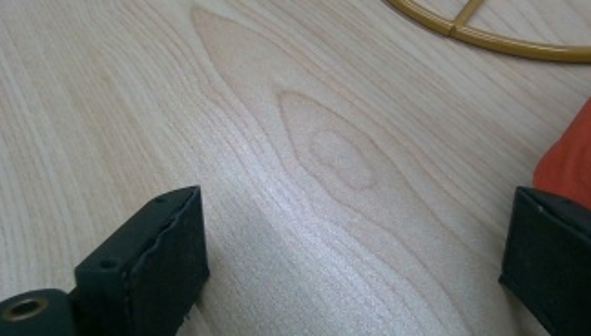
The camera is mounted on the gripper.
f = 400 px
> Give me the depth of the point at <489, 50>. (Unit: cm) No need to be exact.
Around 14cm
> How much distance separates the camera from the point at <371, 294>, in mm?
Around 96mm
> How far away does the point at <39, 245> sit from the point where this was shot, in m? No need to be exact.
Around 0.11m
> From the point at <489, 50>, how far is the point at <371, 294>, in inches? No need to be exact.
Around 4in
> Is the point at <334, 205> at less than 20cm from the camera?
Yes
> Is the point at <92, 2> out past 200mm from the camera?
No
